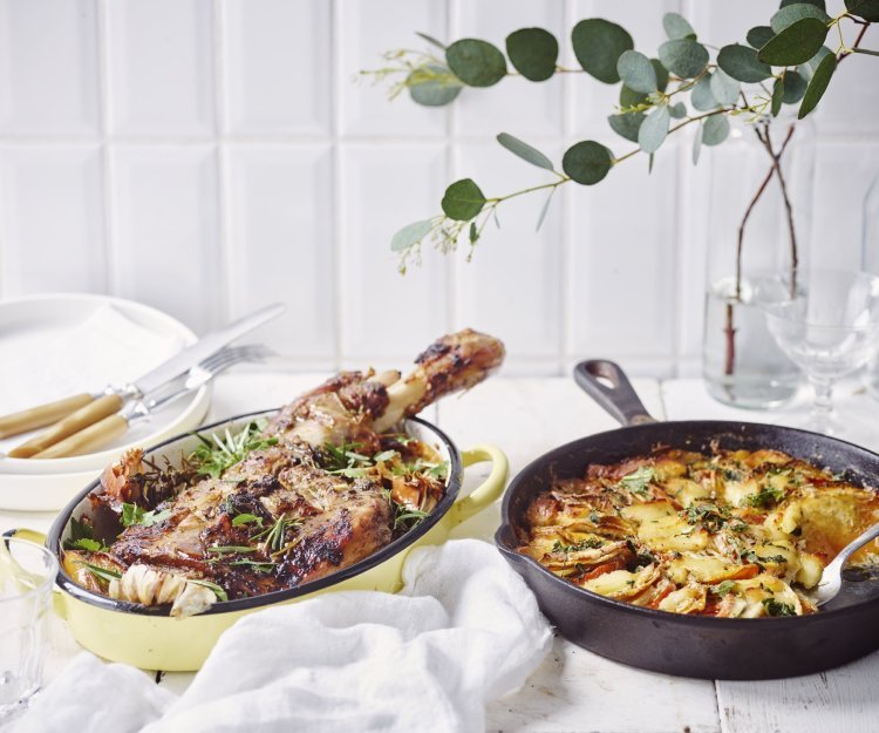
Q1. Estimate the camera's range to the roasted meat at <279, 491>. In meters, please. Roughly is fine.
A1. 1.3 metres

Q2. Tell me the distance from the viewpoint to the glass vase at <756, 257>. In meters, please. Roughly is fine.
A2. 1.6 metres

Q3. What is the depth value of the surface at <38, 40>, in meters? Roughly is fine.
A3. 1.7 metres

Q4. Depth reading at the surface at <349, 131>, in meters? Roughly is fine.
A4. 1.7 metres

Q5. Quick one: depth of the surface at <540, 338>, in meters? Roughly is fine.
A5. 1.7 metres

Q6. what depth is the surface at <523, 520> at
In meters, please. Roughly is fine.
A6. 1.4 metres

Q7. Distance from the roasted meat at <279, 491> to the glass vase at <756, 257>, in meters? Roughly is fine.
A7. 0.5 metres

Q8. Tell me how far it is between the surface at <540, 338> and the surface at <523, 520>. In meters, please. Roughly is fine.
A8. 0.4 metres

